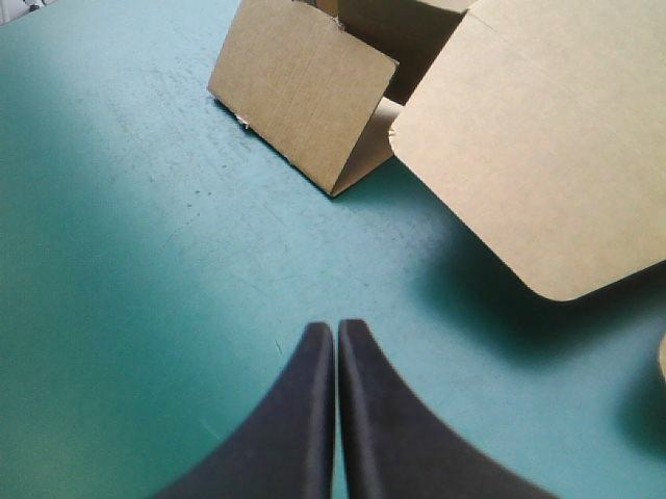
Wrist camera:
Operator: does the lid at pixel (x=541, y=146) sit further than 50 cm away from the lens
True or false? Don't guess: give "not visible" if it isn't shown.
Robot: False.
